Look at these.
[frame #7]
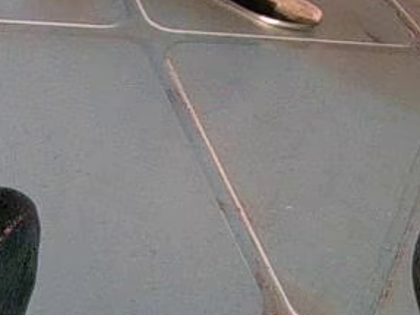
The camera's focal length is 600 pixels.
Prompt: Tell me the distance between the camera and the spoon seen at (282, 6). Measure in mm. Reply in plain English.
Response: Depth: 227 millimeters.

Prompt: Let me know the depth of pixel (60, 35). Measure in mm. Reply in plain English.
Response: 191 millimeters.

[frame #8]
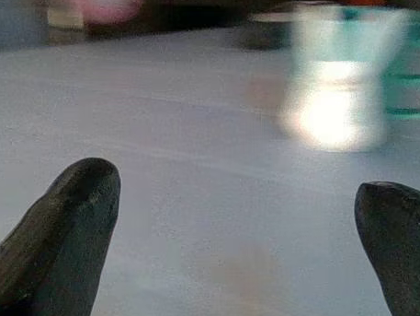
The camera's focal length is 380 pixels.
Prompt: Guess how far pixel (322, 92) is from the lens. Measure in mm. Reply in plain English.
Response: 256 millimeters.

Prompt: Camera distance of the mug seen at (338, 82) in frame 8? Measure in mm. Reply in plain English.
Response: 244 millimeters.

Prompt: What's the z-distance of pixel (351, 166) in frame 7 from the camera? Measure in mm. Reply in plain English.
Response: 182 millimeters, roughly.

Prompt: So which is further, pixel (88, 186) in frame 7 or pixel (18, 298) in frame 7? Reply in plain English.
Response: Pixel (88, 186) in frame 7 is farther.

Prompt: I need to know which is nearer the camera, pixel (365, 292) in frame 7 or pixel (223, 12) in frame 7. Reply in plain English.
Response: Pixel (365, 292) in frame 7 sits closer.

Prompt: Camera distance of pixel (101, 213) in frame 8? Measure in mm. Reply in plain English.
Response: About 86 millimeters from the camera.

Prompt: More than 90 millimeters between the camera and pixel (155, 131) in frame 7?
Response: yes

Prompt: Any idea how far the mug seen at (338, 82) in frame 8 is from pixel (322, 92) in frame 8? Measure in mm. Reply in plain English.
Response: That's roughly 15 millimeters.

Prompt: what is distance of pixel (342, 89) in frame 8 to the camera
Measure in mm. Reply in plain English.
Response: 245 millimeters, roughly.

